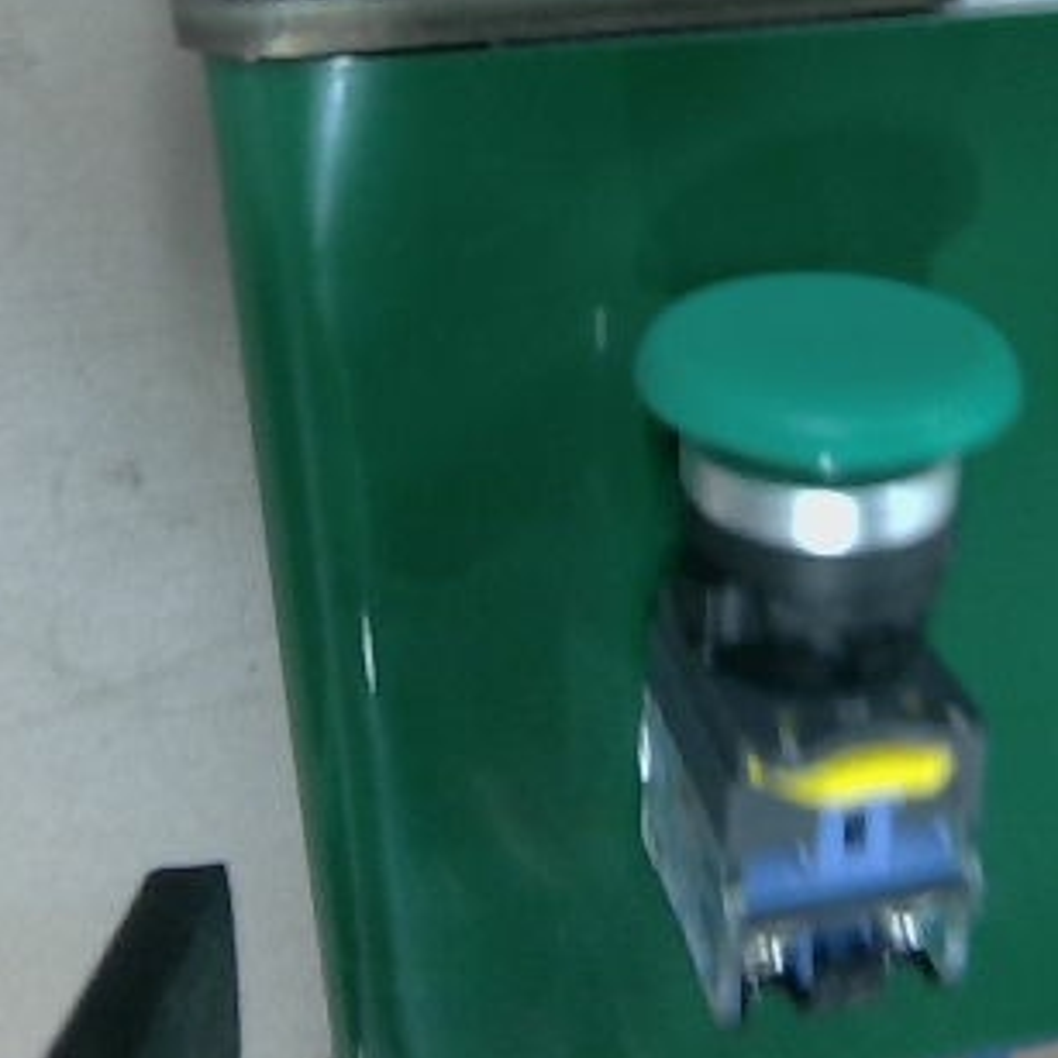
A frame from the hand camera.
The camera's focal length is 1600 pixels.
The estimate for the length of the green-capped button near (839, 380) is 4 cm.
